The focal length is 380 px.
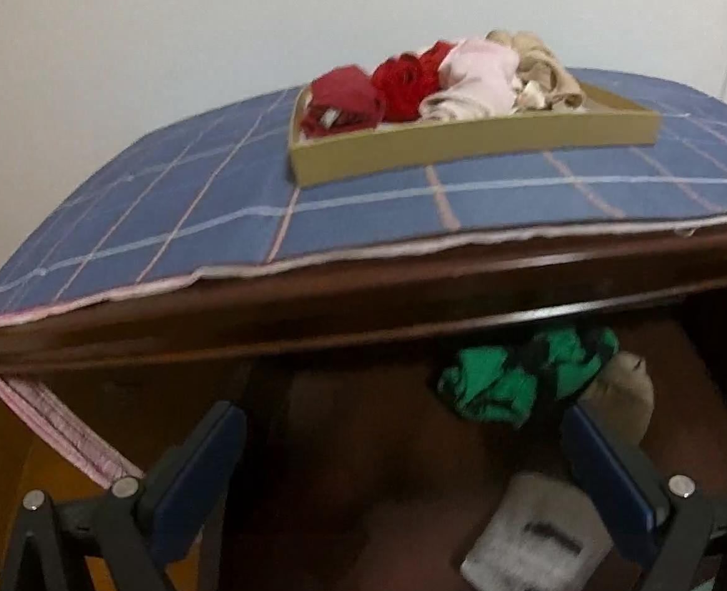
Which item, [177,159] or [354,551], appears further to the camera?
[177,159]

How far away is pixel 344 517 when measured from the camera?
0.247 m

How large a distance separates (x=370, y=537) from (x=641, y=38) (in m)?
0.927

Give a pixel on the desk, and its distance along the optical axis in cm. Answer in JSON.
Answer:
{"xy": [351, 220], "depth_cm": 22.4}

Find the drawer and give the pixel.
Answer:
(414, 482)

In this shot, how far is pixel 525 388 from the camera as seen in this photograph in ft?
0.811

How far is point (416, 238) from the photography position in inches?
7.57

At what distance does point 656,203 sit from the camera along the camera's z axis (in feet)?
0.633

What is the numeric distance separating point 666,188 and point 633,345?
155 millimetres

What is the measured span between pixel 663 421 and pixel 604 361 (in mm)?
89

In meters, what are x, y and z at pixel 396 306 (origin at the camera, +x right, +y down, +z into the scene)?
(0.017, 0.006, 0.201)

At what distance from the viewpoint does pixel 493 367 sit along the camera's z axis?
0.842 feet

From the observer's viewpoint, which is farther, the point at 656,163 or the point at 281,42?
the point at 281,42

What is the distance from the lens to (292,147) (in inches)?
9.86

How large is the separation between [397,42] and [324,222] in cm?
53.4

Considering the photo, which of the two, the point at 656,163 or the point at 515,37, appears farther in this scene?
the point at 515,37

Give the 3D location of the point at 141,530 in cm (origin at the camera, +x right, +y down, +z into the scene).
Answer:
(-5.3, 5.3, 6.5)

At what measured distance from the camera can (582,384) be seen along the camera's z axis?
0.240 metres

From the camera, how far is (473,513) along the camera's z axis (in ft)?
0.763
